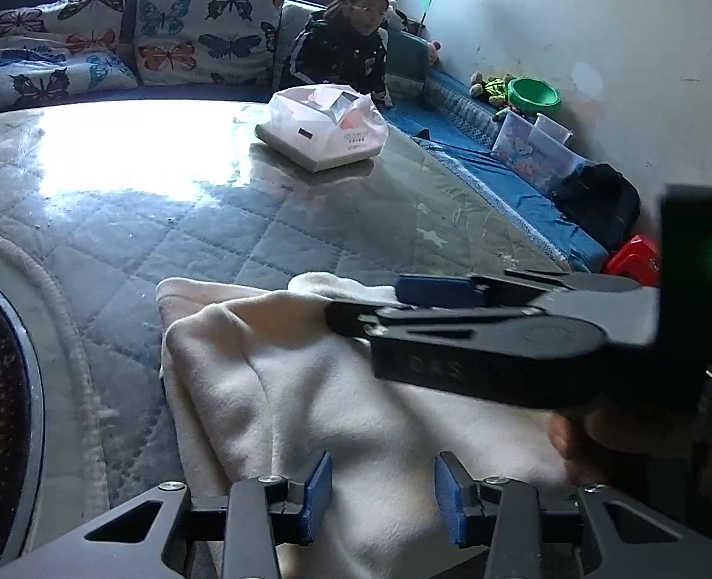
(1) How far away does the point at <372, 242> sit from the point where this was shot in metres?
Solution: 0.35 m.
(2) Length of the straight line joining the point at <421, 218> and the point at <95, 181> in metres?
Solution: 0.28 m.
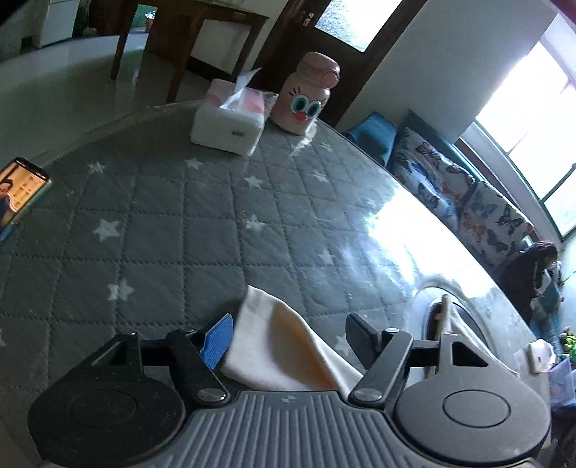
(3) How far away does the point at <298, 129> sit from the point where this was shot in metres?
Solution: 0.44 m.
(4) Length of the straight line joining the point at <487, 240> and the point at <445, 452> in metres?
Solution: 2.07 m.
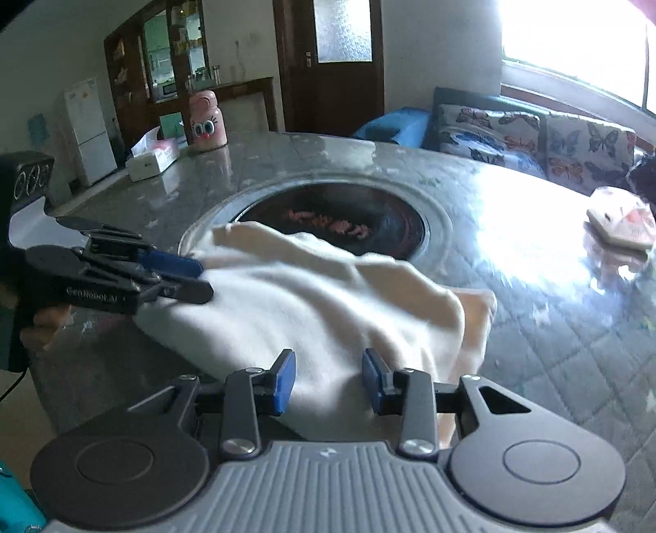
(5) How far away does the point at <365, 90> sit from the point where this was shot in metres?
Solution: 1.93 m.
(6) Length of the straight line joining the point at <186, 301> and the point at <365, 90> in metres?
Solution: 2.28 m.
